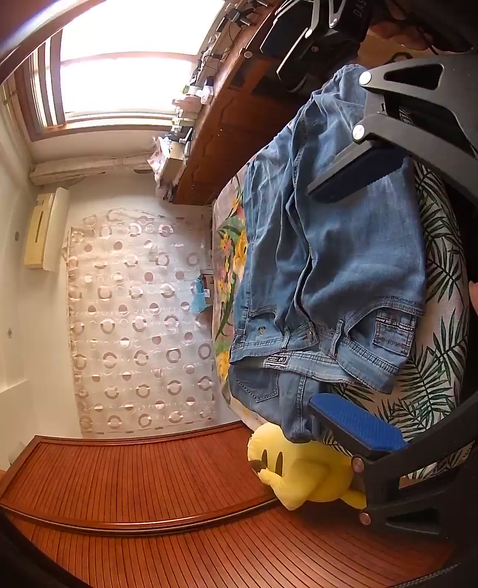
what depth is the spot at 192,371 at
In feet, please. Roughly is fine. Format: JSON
{"answer_ft": 7}
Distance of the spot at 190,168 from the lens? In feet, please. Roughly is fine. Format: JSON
{"answer_ft": 5}
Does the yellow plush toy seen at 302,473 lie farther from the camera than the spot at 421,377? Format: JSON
{"answer": true}
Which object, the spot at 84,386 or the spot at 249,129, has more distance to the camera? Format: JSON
{"answer": "spot at 84,386"}
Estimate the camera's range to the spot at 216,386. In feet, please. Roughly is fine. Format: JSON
{"answer_ft": 7}
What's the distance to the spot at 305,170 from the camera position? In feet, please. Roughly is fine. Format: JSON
{"answer_ft": 1}
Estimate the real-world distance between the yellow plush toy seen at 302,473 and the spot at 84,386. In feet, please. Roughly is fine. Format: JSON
{"answer_ft": 7}
